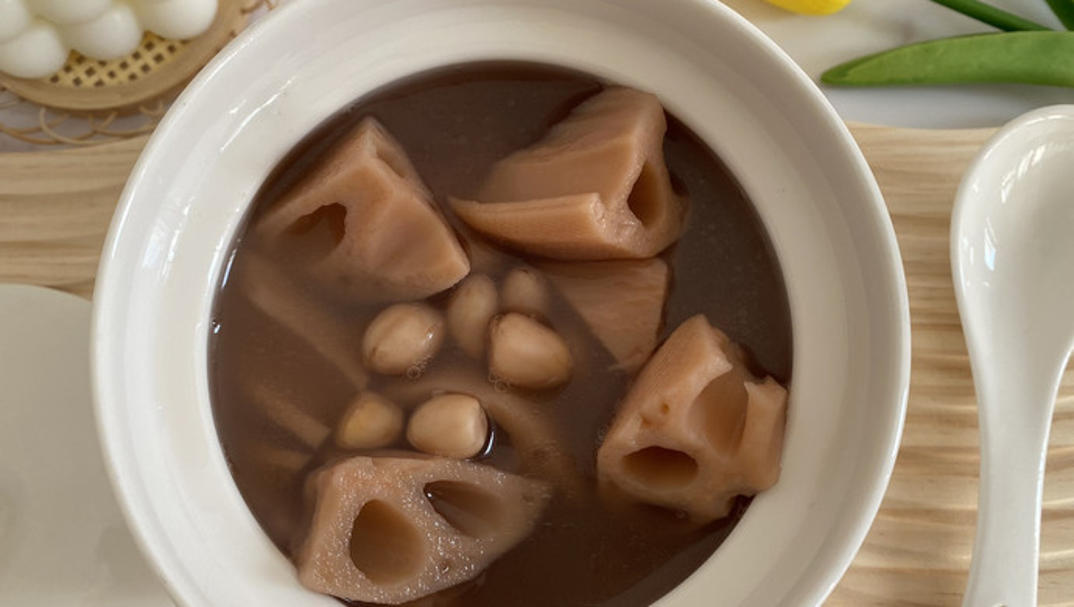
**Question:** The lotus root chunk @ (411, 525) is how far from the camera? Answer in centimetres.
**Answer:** It's about 27.2 centimetres away.

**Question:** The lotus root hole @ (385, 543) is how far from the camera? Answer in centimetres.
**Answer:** It's about 27.8 centimetres away.

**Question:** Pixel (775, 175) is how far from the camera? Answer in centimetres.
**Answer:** It's about 28.0 centimetres away.

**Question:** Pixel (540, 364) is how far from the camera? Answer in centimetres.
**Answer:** It's about 28.0 centimetres away.

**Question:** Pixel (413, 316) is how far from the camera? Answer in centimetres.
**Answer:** It's about 28.1 centimetres away.

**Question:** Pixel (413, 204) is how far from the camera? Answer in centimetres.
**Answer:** It's about 27.8 centimetres away.

